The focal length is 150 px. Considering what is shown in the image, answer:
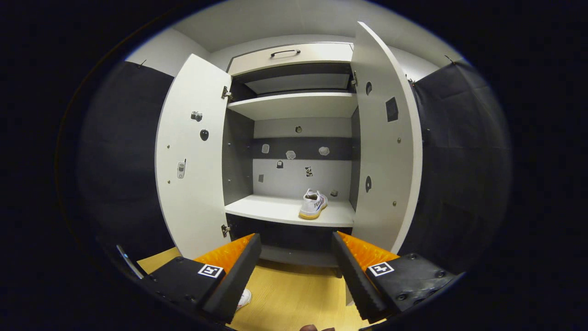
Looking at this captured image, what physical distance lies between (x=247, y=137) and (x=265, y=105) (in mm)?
249

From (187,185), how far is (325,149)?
1.962ft

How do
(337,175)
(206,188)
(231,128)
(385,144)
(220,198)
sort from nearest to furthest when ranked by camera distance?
(385,144)
(206,188)
(220,198)
(231,128)
(337,175)

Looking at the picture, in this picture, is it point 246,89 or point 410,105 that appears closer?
point 410,105

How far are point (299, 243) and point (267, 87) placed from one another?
0.851 m

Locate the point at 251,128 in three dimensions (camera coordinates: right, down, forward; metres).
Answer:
(-0.227, -0.244, 0.719)

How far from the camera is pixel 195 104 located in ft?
1.027

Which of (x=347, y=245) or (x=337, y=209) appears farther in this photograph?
(x=337, y=209)

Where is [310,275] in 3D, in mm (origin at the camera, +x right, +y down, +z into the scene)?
(71, 525, 480)

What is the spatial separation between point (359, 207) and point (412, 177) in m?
0.264

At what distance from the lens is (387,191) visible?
20.4 cm

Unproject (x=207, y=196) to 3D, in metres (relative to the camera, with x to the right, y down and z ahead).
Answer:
(-0.281, 0.101, 0.412)

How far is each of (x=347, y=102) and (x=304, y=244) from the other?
0.670 m

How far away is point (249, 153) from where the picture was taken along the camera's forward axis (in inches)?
28.77

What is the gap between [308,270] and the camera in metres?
0.517

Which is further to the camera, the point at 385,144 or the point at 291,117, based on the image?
the point at 291,117

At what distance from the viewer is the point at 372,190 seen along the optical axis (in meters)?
0.281

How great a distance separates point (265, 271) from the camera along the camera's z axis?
50.2cm

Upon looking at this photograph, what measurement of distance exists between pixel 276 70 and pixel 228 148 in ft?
1.296

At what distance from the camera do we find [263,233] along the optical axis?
0.660 meters

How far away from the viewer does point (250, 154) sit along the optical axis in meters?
0.737

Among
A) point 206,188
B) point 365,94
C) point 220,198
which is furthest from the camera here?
point 220,198

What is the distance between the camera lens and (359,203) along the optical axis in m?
0.377
